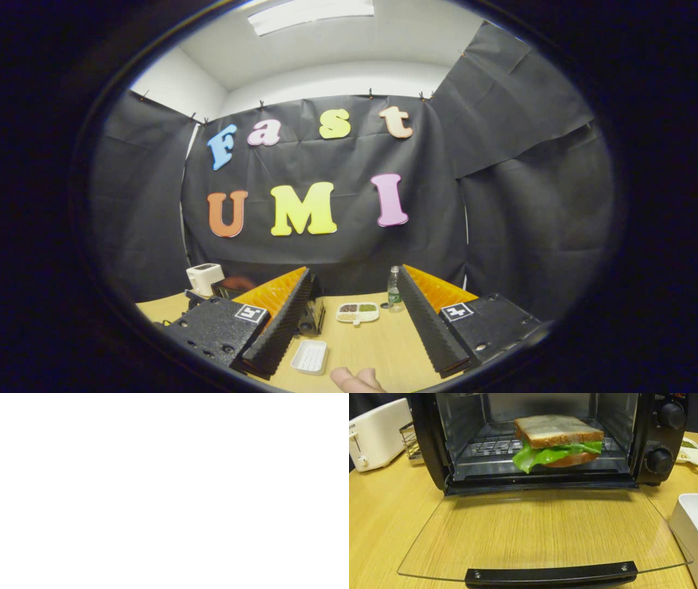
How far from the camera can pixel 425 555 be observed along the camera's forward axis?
8.90 inches

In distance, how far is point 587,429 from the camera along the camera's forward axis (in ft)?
0.846

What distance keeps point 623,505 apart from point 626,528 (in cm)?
4.5

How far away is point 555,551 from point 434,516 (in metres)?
0.177

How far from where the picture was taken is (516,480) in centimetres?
28.7

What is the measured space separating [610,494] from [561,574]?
0.584 ft

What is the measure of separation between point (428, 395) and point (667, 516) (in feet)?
1.117

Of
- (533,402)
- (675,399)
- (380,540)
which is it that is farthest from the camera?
(533,402)

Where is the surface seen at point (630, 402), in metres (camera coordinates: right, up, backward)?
(0.127, 0.128, -0.222)

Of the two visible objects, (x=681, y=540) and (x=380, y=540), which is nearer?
(x=681, y=540)

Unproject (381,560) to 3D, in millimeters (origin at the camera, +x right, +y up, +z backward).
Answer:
(-188, -94, -220)

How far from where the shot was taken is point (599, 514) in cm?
25.4

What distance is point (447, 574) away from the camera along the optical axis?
203 mm

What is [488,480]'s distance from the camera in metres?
0.290

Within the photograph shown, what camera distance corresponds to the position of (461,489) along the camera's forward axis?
0.294 meters

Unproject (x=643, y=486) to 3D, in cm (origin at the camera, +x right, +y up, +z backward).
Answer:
(18.1, 1.1, -29.0)

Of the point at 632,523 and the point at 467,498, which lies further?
the point at 467,498

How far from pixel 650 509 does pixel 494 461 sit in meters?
0.232

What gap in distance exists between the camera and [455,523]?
27.0 cm

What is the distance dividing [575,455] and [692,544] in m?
0.173

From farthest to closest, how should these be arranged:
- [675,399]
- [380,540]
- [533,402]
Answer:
[533,402] > [380,540] > [675,399]

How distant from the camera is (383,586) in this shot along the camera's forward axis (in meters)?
0.185

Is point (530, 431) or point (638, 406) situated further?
point (530, 431)
